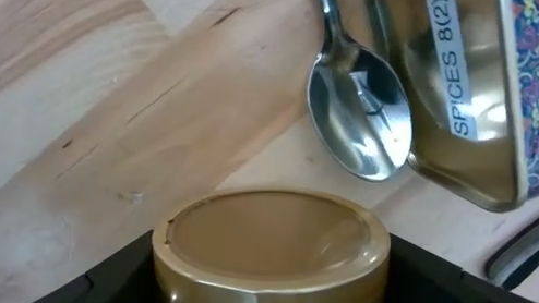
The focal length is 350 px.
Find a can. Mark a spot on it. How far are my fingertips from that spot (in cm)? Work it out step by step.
Where the fingertips would meet: at (260, 242), depth ~ 11.0 cm
Can: at (272, 254), depth ~ 8.1 cm
Ahead = object depth - fingertip depth = 8.1 - 11.0 = -2.9 cm
Right of the fingertips ~ 0.0 cm
Down from the fingertips ~ -0.2 cm
Total distance = sqrt(ahead**2 + right**2 + down**2) = sqrt((-2.9)**2 + 0.0**2 + (-0.2)**2) = 2.9 cm
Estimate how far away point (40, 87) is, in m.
0.096
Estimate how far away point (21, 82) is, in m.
0.095
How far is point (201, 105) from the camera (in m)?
0.102
